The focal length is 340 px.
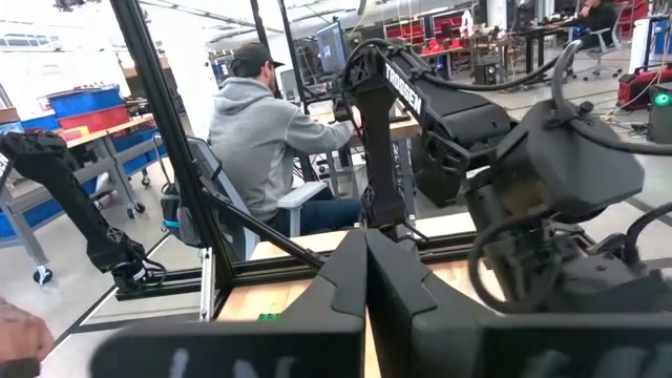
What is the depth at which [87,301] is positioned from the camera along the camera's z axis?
2.316 m

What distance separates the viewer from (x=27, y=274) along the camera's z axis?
2887mm

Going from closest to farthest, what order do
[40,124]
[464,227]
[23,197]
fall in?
1. [464,227]
2. [23,197]
3. [40,124]

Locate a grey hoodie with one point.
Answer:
(263, 137)

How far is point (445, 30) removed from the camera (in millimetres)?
5352

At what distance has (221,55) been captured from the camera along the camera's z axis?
5149mm

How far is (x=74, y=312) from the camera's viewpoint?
7.291 feet

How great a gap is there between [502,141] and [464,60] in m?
6.139

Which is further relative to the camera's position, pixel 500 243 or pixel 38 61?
pixel 38 61

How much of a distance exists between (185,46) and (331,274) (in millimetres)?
5639

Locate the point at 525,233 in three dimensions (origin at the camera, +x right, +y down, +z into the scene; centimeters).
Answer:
(15.1, 3.8, 26.7)

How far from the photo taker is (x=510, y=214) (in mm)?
276

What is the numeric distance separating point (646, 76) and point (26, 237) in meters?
5.869

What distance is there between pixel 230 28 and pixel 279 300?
5299 millimetres

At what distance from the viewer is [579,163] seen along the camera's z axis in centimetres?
21.8

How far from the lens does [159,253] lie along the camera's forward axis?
2786mm

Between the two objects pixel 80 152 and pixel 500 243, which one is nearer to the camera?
pixel 500 243

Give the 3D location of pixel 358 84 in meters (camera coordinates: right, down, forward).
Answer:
(0.036, -0.152, 0.508)
